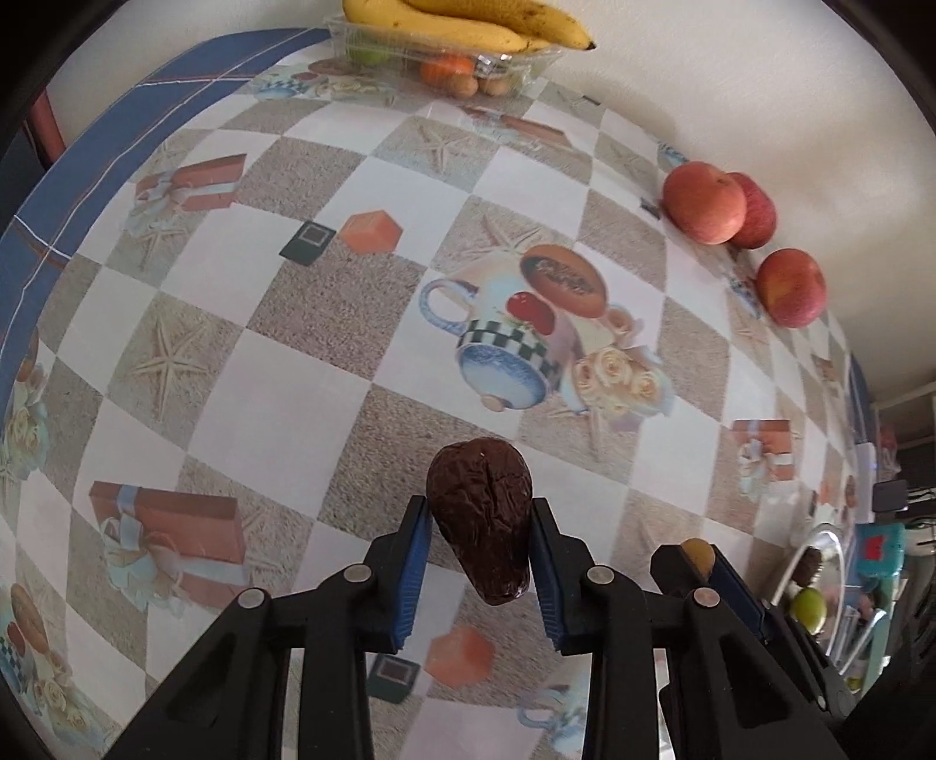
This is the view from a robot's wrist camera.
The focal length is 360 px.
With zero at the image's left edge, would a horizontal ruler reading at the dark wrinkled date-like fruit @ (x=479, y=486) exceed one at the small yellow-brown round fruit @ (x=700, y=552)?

No.

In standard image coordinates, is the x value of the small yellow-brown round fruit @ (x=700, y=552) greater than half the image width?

Yes.

